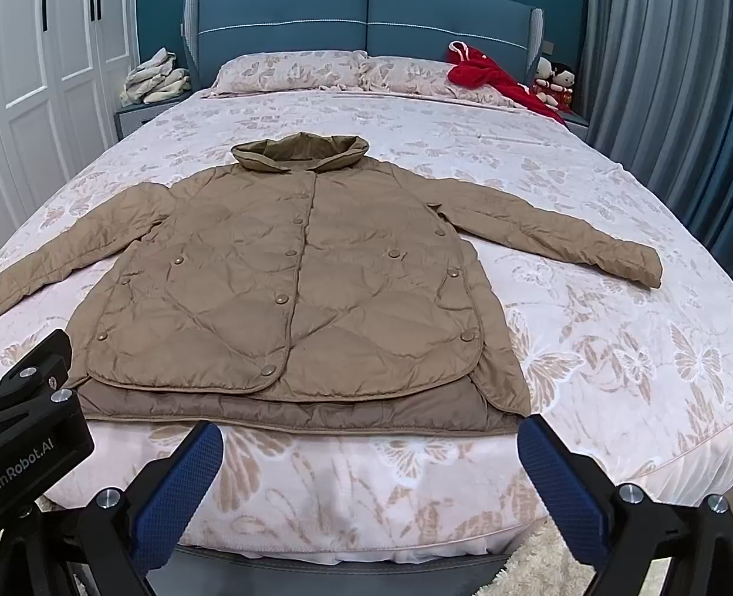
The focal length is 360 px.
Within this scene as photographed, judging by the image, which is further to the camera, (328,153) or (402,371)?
(328,153)

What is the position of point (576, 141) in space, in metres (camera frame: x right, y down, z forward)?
(0.823, -0.626, 1.161)

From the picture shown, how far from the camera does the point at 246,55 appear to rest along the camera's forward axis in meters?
1.32

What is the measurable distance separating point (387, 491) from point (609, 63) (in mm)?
2275

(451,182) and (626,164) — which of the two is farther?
(626,164)

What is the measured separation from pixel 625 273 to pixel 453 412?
426 millimetres

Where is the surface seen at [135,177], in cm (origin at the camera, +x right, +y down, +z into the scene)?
(-53.2, -28.6, 68.2)

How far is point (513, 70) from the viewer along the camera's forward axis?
1568 mm

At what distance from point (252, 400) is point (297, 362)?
0.05 meters

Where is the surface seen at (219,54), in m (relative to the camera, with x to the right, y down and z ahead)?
(-0.746, -1.254, 1.436)

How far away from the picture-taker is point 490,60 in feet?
4.73

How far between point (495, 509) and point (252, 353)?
0.767 ft

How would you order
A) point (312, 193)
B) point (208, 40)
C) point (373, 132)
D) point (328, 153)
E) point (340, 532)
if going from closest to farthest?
point (340, 532), point (312, 193), point (328, 153), point (373, 132), point (208, 40)

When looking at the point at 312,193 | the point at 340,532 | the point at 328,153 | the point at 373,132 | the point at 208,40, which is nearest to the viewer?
the point at 340,532

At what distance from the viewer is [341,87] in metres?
1.32

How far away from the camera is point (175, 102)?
148.5 cm

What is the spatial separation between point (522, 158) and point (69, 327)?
1.03 m

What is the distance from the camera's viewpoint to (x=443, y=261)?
0.40 metres

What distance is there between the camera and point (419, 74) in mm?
1344

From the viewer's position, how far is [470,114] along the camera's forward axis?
1208 mm

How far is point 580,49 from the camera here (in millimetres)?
1638

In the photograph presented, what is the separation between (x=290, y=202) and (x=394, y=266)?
0.666 ft

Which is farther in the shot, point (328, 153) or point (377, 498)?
point (328, 153)
